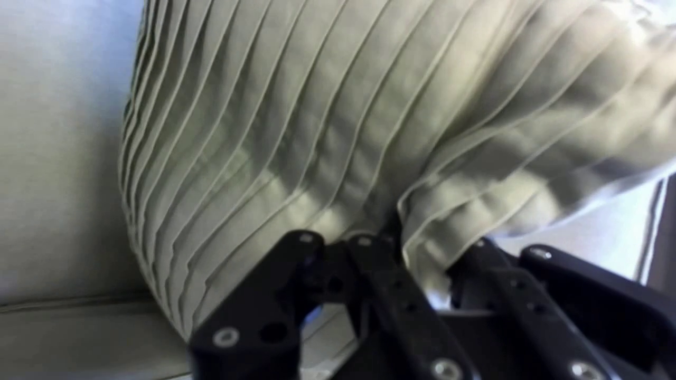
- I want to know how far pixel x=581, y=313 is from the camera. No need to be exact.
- 11 cm
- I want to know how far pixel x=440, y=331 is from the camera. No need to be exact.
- 8 cm
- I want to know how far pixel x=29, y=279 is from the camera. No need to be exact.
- 31 cm
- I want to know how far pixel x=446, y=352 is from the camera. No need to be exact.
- 7 cm
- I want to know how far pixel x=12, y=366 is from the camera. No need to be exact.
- 25 cm
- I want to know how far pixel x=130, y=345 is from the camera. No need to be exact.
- 31 cm
